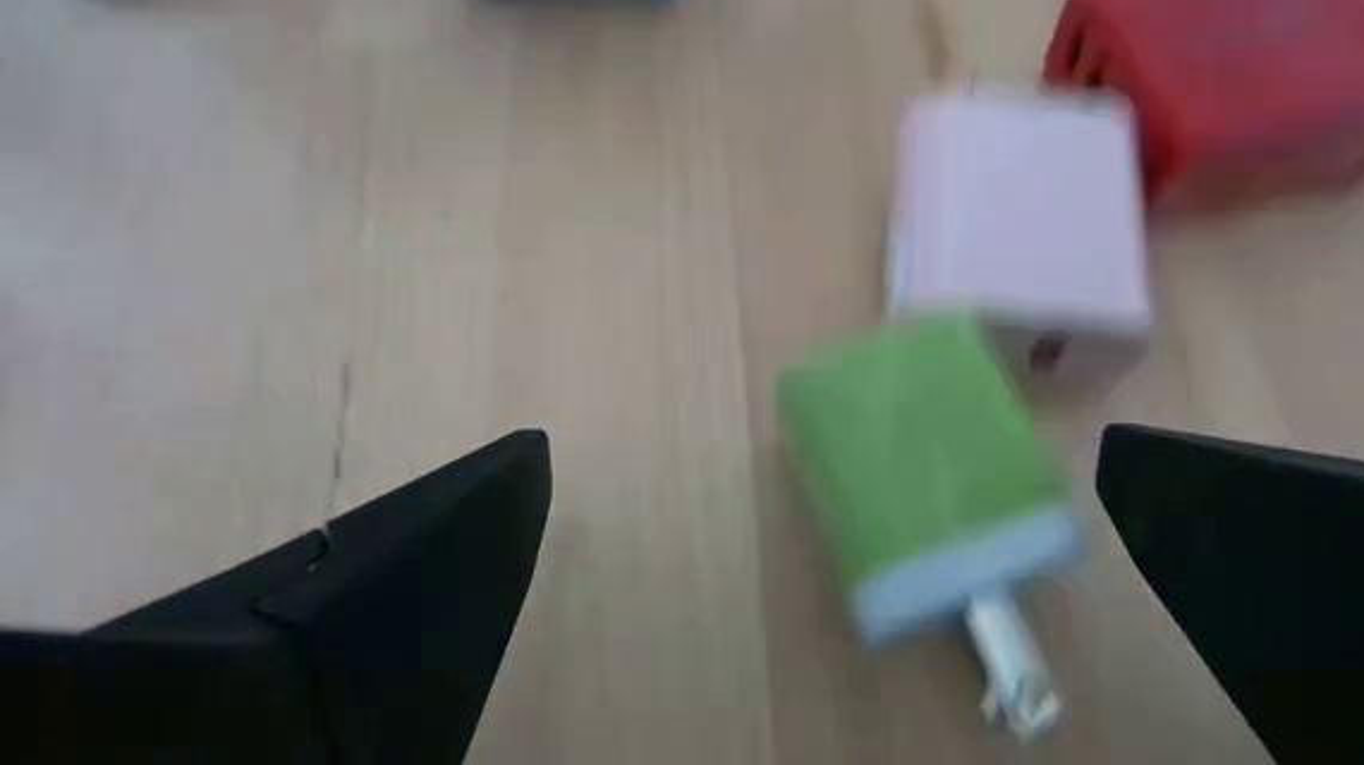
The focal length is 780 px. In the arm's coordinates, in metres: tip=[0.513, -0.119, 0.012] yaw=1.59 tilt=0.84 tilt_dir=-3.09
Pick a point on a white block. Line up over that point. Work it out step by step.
White block: at (1013, 209)
Spot straight below the gripper: (838, 464)
Offset right in the picture ≈ 0.030 m
Offset up in the picture ≈ 0.040 m
Picture right, in the arm's axes = (cos(yaw), sin(yaw)) = (cos(1.59), sin(1.59)) = (-0.019, 1.000)
Picture up, in the arm's axes = (-sin(yaw), cos(yaw)) = (-1.000, -0.019)
Move = offset right × picture right + offset up × picture up = 0.030 × (-0.019, 1.000) + 0.040 × (-1.000, -0.019) = (-0.041, 0.029) m
Target = tip + move = (0.513, -0.119) + (-0.041, 0.029) = (0.472, -0.090) m
Length of the move = √((-0.041)² + 0.029²) = 0.050 m
Lined up to begin with (within 0.02 m)? 0.050 ≥ 0.02, so no
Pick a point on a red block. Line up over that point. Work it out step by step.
Red block: at (1257, 63)
Spot straight below the gripper: (838, 464)
Offset right in the picture ≈ 0.076 m
Offset up in the picture ≈ 0.071 m
Picture right, in the arm's axes = (cos(yaw), sin(yaw)) = (cos(1.59), sin(1.59)) = (-0.019, 1.000)
Picture up, in the arm's axes = (-sin(yaw), cos(yaw)) = (-1.000, -0.019)
Move = offset right × picture right + offset up × picture up = 0.076 × (-0.019, 1.000) + 0.071 × (-1.000, -0.019) = (-0.072, 0.075) m
Target = tip + move = (0.513, -0.119) + (-0.072, 0.075) = (0.441, -0.044) m
Length of the move = √((-0.072)² + 0.075²) = 0.104 m
Lined up to begin with (within 0.02 m)? 0.104 ≥ 0.02, so no
